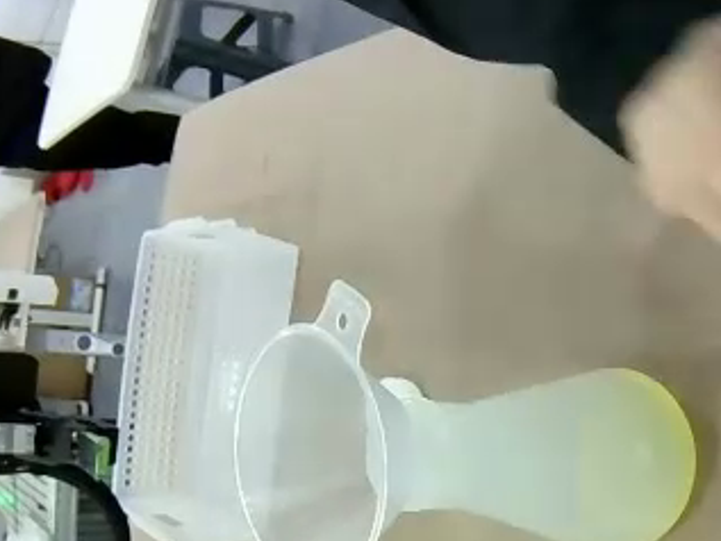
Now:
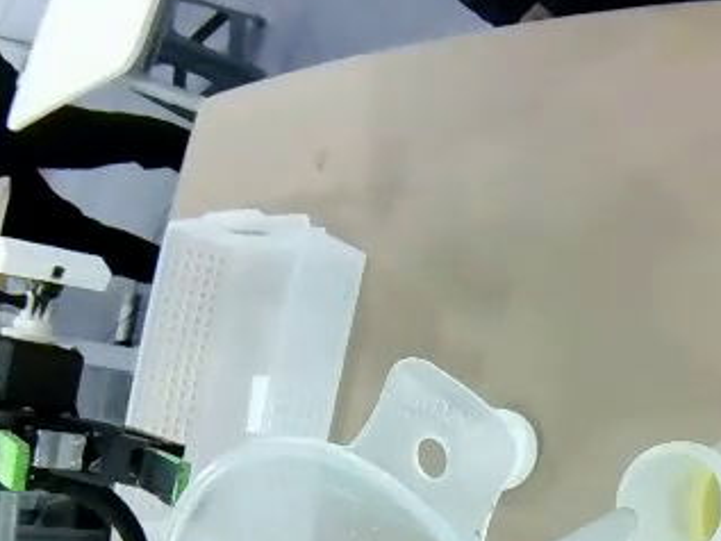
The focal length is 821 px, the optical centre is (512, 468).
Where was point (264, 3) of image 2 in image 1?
[290, 0]
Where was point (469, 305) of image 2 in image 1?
[373, 287]
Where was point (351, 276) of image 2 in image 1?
[288, 270]
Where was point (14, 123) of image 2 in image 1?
[44, 142]
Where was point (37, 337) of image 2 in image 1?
[1, 348]
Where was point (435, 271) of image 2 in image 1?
[348, 258]
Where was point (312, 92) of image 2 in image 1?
[260, 103]
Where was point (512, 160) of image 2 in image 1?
[403, 152]
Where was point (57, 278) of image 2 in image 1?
[13, 298]
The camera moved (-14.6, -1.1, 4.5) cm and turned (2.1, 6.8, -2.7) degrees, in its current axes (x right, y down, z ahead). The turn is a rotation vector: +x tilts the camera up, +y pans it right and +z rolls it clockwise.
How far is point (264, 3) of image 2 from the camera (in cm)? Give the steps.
Same point in image 1: (290, 0)
Lens distortion: too large to triangulate
Estimated depth ≈ 227.2 cm
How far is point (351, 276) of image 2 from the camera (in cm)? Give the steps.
Same point in image 1: (288, 270)
Lens distortion: too large to triangulate
Estimated depth ≈ 62.5 cm
